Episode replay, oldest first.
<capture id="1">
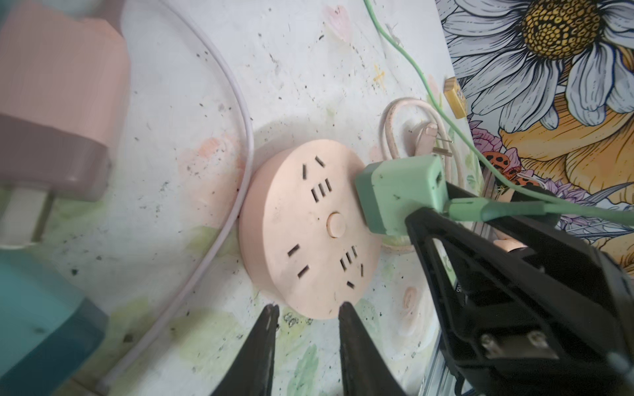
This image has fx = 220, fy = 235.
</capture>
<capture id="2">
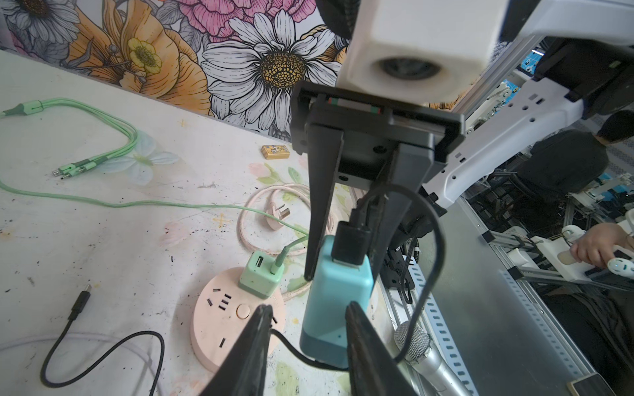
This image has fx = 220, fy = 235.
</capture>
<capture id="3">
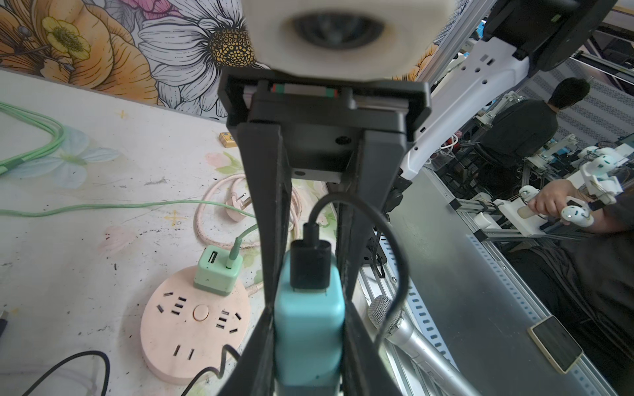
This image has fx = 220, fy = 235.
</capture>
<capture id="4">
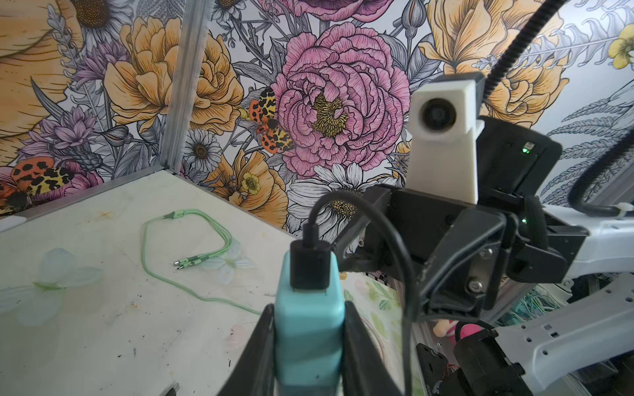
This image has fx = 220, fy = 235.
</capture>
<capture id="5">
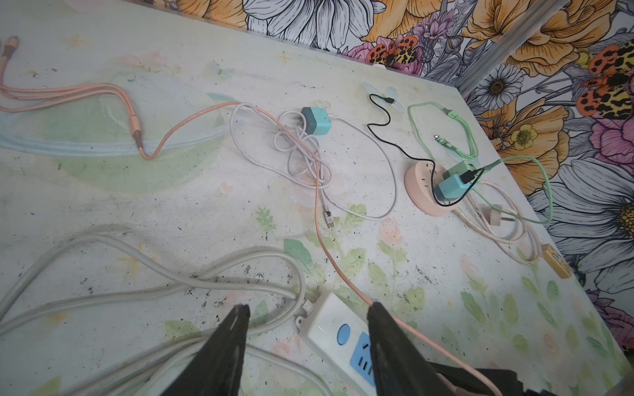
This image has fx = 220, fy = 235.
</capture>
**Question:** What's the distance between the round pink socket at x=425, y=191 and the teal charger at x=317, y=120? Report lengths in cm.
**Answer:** ~21.9 centimetres

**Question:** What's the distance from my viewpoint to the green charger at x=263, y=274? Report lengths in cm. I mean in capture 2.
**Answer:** It's 24.0 centimetres away.

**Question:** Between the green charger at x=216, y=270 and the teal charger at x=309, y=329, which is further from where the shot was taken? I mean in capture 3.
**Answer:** That would be the green charger.

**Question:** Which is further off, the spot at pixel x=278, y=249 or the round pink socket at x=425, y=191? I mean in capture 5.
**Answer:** The farther one is the round pink socket at x=425, y=191.

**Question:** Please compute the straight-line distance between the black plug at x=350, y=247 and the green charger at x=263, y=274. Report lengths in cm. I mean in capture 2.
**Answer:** Just about 16.7 centimetres.

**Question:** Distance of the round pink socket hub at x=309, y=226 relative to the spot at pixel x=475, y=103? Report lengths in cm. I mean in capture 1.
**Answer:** It comes to 52.7 centimetres.

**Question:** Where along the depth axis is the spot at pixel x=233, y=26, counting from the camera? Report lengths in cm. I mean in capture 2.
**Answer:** 45.5 centimetres or so.

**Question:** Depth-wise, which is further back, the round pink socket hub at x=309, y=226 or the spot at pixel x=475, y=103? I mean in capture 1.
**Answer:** The farther one is the spot at pixel x=475, y=103.

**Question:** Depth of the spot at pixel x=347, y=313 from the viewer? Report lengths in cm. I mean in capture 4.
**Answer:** It's 8.5 centimetres away.

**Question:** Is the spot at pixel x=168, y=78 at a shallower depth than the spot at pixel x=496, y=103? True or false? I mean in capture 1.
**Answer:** True

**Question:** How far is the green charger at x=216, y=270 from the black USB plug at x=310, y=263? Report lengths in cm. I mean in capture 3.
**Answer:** Roughly 17.2 centimetres.

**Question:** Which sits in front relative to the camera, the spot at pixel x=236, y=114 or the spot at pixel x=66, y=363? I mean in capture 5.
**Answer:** The spot at pixel x=66, y=363 is closer.

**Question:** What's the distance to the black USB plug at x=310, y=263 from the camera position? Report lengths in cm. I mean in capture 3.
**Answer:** About 8.1 centimetres from the camera.

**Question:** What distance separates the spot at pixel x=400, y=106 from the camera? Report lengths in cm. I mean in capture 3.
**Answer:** Approximately 10.6 centimetres.

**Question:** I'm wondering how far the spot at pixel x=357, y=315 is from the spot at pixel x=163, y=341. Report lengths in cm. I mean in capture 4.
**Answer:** It comes to 33.1 centimetres.

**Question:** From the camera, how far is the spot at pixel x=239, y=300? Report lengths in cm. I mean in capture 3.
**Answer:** It's 25.2 centimetres away.

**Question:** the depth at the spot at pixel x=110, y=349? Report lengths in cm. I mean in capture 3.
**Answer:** The camera is 20.6 centimetres from the spot at pixel x=110, y=349.

